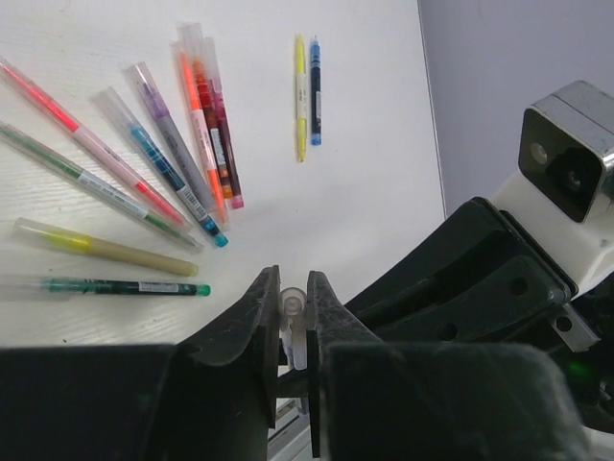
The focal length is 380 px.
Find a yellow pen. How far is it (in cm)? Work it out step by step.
Pixel: (299, 53)
Opposite edges: (301, 36), (301, 161)
Size in the image = 161 - 36 = 125 px
Actual size ≈ 13.6 cm
Depth = focal length × actual size / size in the image = 380 × 13.6 / 125 = 41.3 cm
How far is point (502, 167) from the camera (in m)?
0.65
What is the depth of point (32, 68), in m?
0.22
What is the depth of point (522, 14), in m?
0.58
